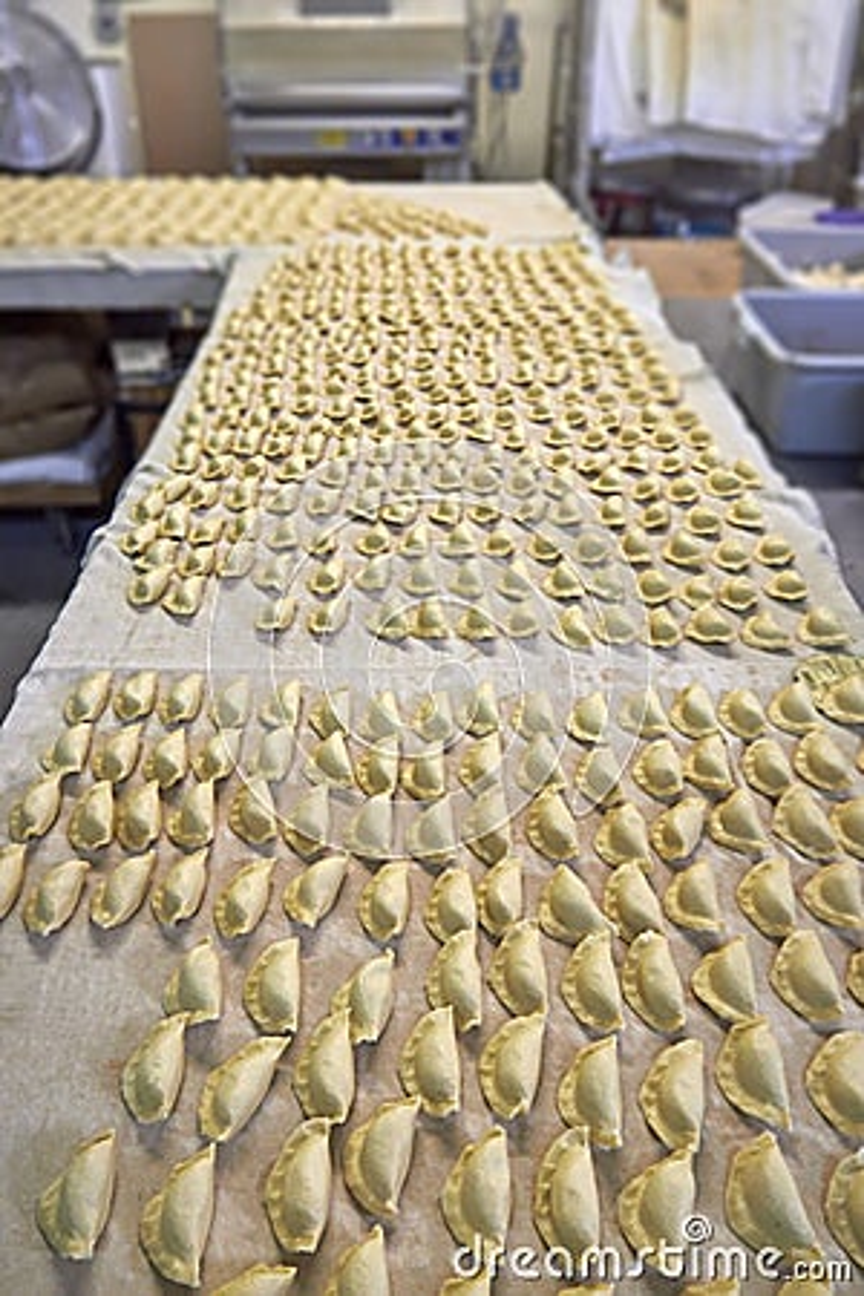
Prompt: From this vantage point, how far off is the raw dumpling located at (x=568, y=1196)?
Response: Roughly 904 millimetres

